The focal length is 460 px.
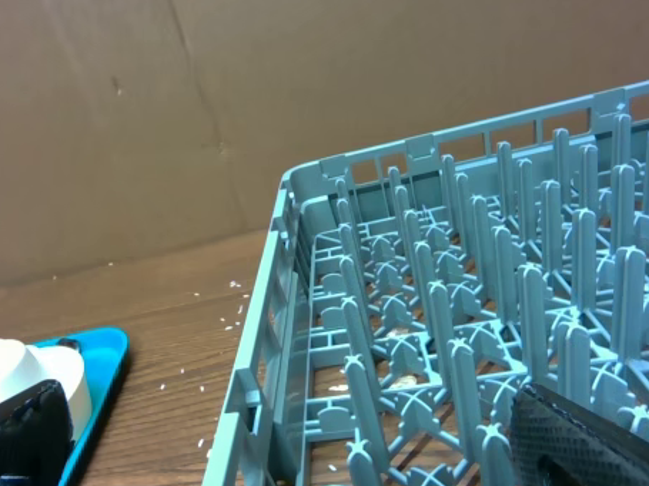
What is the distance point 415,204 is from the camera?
52.4 cm

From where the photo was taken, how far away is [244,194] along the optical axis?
62.1 centimetres

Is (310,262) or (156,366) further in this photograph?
(310,262)

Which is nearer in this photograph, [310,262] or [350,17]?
[310,262]

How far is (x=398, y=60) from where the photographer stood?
0.544 metres

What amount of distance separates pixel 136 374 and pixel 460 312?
29.2 centimetres

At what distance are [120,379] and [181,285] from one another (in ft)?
0.513

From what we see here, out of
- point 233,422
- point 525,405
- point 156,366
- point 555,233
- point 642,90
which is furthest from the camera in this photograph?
point 642,90

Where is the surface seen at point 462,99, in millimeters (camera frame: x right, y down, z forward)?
(164, -173, 565)

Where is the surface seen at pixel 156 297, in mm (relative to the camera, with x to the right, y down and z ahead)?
(-203, 65, 544)

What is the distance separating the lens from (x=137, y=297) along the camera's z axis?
1.812ft

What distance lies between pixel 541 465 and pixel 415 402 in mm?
194

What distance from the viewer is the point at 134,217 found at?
635mm

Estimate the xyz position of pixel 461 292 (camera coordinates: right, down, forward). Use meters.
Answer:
(0.104, 0.038, 0.362)

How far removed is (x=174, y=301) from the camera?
523 millimetres

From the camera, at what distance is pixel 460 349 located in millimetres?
223

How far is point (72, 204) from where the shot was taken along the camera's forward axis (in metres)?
0.625

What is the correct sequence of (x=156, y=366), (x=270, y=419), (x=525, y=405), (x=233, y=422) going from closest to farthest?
(x=525, y=405) < (x=233, y=422) < (x=270, y=419) < (x=156, y=366)

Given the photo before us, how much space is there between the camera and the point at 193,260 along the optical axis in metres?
0.611

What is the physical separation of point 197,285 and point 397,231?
24.0 cm

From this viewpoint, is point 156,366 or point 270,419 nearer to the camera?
point 270,419

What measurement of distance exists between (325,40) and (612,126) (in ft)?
1.013

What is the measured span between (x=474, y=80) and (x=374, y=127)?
12.6 cm
